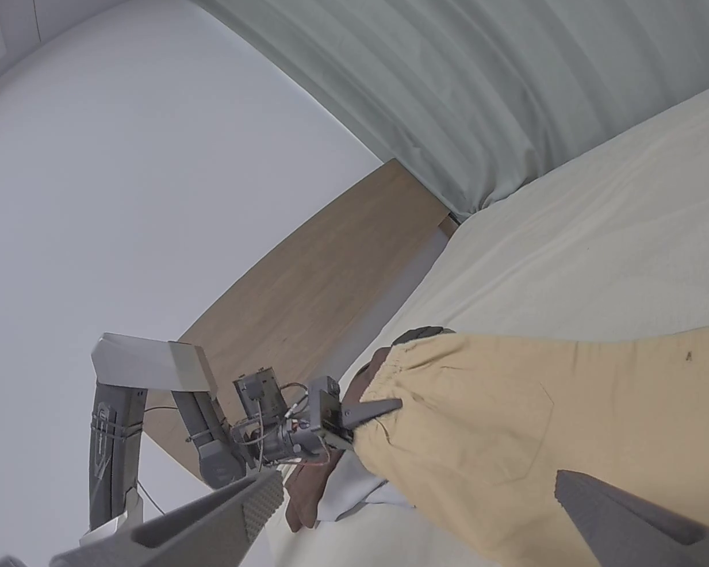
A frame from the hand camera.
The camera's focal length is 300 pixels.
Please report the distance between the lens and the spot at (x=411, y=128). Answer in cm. 130 cm
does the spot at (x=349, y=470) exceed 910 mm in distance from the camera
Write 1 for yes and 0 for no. 0
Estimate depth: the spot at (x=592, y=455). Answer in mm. 155 mm
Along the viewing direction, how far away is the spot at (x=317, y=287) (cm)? 110 cm
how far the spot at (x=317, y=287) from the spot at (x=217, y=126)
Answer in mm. 880 mm
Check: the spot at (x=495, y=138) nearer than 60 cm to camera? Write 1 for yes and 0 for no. 0
